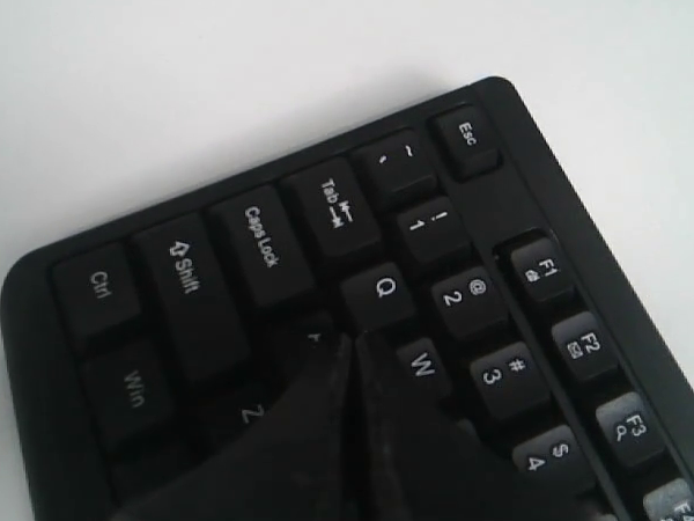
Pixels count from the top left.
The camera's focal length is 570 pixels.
**If I'm looking through this camera, how far away is the surface at [21, 511] (cm)? Number only.**
13.1

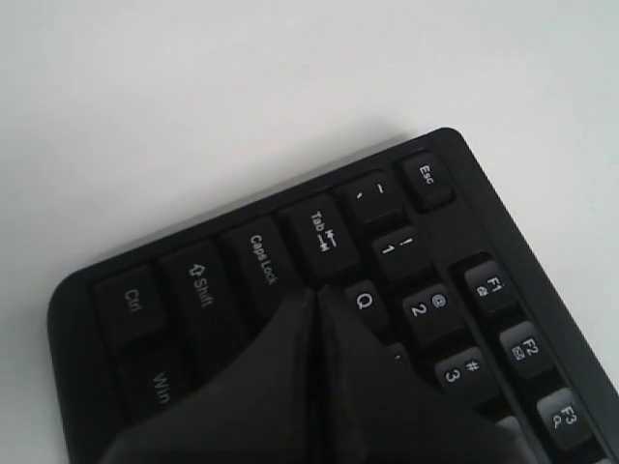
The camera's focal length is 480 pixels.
**If I'm looking through this camera, how far away is the surface at [324, 239] (cm)? Number only.**
14.0

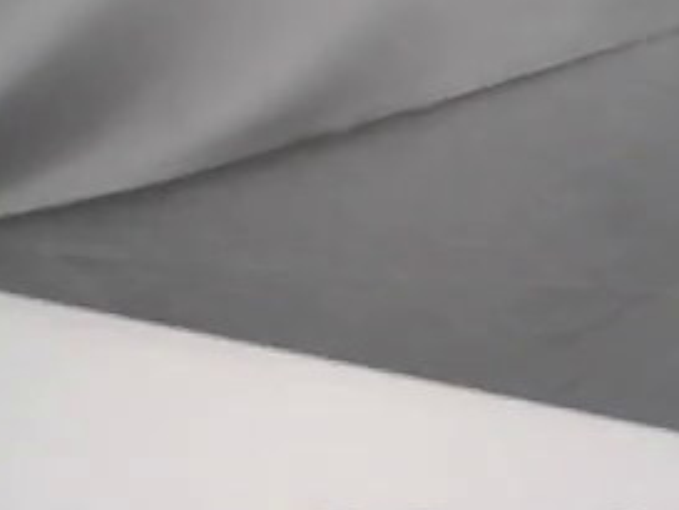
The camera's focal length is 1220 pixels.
**If I'm looking through this camera, how far away is the surface at [438, 6] (cm)? Number only.**
98.5

